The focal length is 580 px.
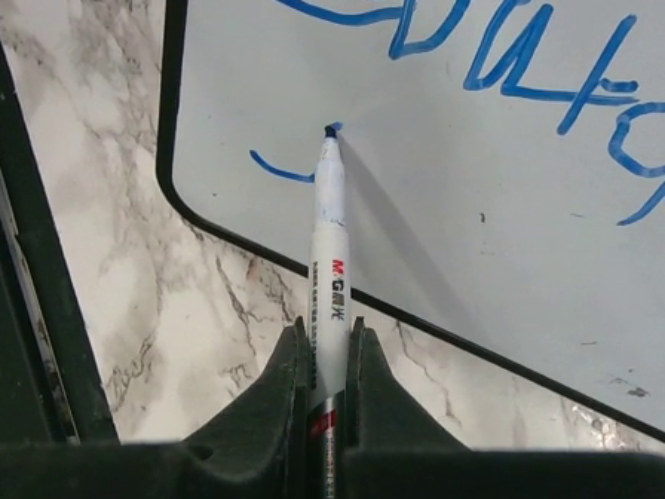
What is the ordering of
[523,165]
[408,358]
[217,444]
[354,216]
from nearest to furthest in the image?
[217,444]
[523,165]
[354,216]
[408,358]

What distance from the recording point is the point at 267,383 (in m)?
0.102

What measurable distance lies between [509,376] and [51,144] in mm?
241

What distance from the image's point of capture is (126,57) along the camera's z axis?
0.281m

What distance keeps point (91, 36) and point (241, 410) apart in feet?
0.832

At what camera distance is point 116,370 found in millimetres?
283

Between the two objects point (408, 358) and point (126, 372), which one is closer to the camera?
point (408, 358)

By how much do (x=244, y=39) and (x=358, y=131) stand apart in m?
0.038

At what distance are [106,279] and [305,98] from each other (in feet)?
0.555

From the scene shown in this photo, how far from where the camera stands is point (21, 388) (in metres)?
0.298

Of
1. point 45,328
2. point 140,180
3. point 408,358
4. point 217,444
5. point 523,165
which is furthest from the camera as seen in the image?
point 45,328

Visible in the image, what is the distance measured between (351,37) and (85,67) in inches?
7.57

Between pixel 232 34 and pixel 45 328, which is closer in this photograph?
pixel 232 34

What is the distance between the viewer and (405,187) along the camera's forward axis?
6.67 inches

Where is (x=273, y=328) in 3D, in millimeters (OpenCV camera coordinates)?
(-26, 36, 265)

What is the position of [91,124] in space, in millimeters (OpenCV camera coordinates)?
(-115, -60, 285)

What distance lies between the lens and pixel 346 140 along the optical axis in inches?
6.51

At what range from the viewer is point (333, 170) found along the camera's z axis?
153 mm

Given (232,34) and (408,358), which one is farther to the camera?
(408,358)

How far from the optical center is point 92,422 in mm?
294

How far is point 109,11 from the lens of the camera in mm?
283

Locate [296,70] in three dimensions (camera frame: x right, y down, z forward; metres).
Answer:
(-0.009, -0.047, 0.155)

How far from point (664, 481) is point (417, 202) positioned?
0.471 feet
